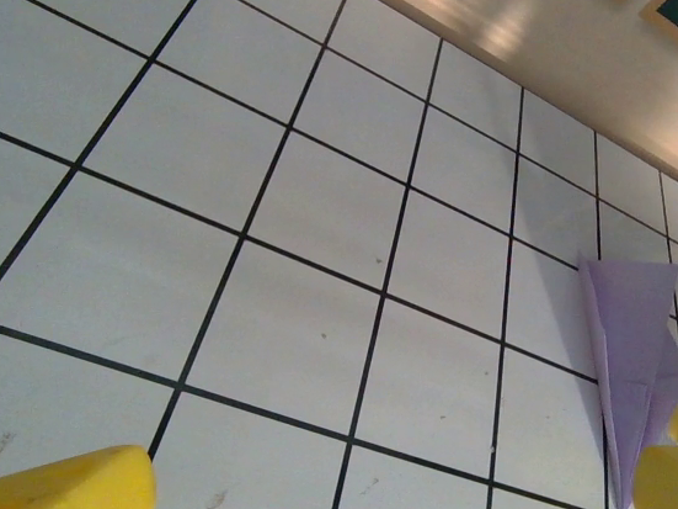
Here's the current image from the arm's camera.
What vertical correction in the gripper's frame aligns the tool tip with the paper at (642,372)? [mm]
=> 173 millimetres down
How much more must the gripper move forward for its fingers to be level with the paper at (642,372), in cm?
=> ~27.3 centimetres
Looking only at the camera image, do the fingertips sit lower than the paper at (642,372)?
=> yes
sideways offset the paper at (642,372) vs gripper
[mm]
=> 218 millimetres right
